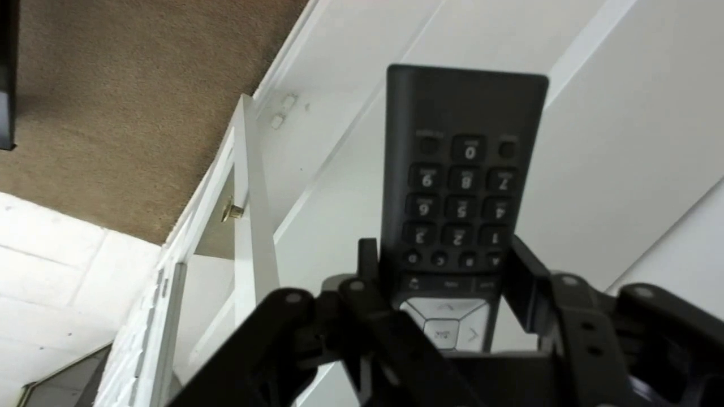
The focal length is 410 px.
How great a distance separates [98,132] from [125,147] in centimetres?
6.6

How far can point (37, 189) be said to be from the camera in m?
1.034

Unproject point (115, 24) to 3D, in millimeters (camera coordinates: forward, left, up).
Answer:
(908, 545, 400)

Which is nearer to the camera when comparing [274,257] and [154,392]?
[274,257]

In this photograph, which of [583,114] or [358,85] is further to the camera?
[358,85]

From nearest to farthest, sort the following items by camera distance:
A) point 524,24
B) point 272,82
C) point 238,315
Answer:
point 238,315 → point 524,24 → point 272,82

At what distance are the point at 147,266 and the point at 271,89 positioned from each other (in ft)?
2.243

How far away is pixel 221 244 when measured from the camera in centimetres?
110.3

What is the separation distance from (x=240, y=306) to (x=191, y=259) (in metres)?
0.738

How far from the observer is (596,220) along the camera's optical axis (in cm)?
42.1

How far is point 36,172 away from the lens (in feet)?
3.316

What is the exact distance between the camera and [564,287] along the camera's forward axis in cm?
12.0

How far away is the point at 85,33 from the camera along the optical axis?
2.945 ft

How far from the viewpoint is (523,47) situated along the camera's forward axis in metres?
0.604

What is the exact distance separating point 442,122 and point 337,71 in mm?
904

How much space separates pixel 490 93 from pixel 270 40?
1008mm

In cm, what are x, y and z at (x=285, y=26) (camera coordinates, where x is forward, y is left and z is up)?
(101.5, 19.2, 44.2)

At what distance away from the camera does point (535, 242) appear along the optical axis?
16.23 inches

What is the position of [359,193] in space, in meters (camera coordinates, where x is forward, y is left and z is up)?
(0.649, 0.008, 0.022)

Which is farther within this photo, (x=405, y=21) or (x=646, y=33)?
(x=405, y=21)

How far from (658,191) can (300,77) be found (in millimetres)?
756

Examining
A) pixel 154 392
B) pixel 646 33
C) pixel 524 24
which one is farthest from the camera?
pixel 154 392

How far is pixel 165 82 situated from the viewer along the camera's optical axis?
3.275 ft
